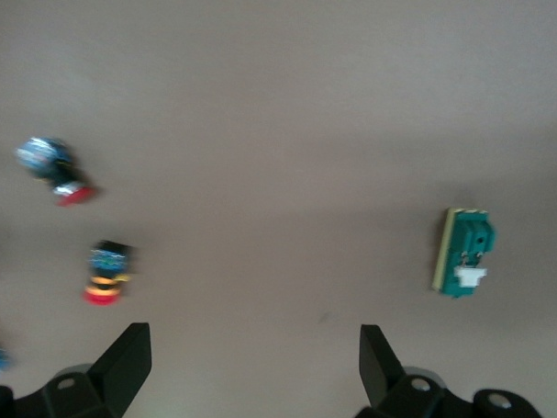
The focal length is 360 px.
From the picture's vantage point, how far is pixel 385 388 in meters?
0.114

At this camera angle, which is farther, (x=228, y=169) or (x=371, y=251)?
(x=371, y=251)

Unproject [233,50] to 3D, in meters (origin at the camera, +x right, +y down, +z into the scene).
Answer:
(-0.052, -0.183, 0.409)

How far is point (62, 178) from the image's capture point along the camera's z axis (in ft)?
1.330

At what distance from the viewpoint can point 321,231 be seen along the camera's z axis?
1.583 ft

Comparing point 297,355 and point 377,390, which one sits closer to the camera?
point 377,390

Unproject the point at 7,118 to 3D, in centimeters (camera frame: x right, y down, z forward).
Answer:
(-31.0, -10.4, 40.3)

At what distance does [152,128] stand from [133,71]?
0.216 feet

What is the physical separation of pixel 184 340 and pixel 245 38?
0.408 m

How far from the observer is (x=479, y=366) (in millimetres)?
577

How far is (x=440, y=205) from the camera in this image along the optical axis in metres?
0.491

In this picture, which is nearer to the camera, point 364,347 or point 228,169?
point 364,347

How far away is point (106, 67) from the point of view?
15.74 inches

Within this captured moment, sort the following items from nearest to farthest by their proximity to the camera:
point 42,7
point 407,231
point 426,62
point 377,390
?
1. point 377,390
2. point 42,7
3. point 426,62
4. point 407,231

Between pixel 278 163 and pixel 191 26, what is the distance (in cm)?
18.6

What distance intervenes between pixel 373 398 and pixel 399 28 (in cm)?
42.4

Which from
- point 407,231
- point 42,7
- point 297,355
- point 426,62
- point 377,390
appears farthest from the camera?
point 297,355

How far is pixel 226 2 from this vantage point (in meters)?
0.395

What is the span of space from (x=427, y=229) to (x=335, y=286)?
0.152 metres

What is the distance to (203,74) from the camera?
0.413 metres

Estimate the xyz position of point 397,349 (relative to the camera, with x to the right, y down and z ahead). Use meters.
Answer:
(0.185, 0.218, 0.550)

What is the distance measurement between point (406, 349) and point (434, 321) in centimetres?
6.3

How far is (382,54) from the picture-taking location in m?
0.429
